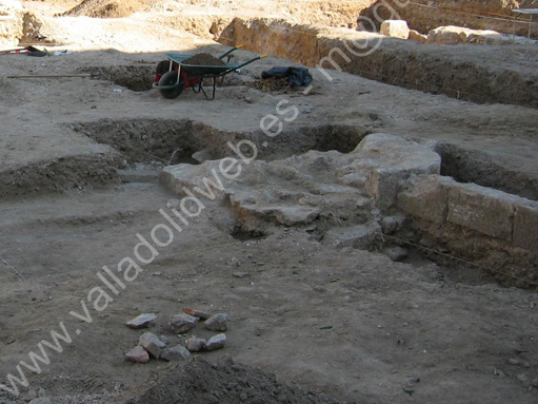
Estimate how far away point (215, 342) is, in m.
4.270
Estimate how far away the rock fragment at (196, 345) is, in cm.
422.7
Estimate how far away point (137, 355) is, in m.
4.066
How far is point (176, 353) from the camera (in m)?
4.051
